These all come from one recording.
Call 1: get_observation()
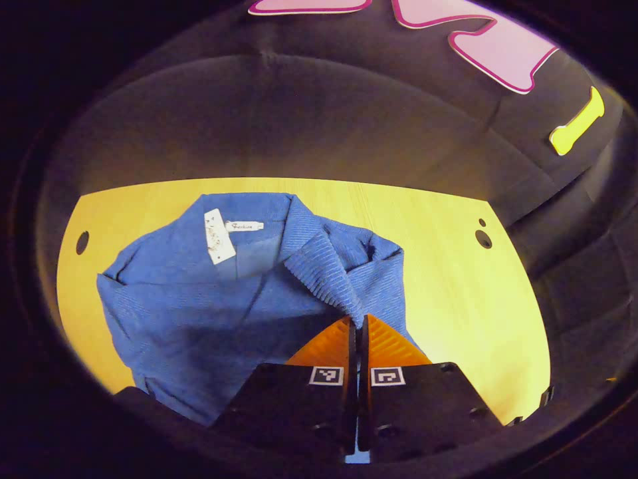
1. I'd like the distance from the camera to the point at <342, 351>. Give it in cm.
10.2 centimeters
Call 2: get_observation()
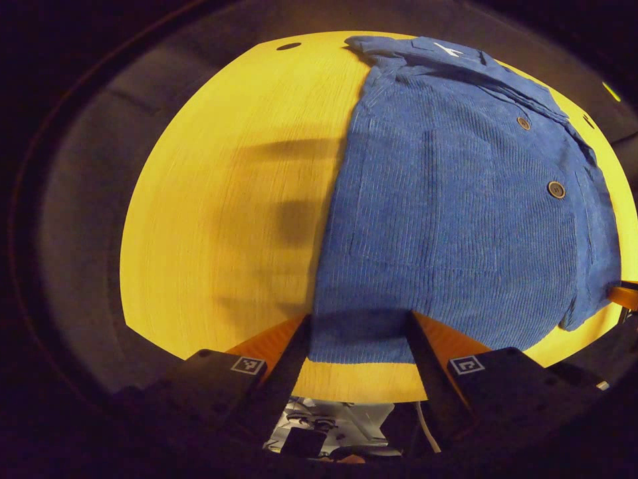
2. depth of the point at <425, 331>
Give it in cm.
10.0 centimeters
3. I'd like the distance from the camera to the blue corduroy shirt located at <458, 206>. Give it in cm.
13.4 centimeters
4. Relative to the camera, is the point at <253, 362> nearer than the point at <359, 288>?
yes
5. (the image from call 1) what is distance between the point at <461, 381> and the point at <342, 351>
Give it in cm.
6.6 centimeters
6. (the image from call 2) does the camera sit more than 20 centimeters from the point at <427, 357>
no
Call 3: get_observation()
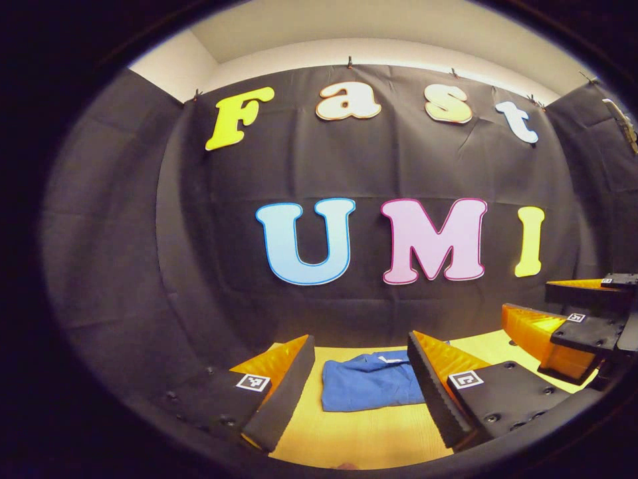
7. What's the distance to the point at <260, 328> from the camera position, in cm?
73.2 centimeters
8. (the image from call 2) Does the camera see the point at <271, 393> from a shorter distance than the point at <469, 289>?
yes
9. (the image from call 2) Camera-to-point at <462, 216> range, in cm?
13.3 centimeters
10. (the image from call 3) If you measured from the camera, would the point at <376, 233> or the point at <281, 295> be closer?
the point at <376, 233>
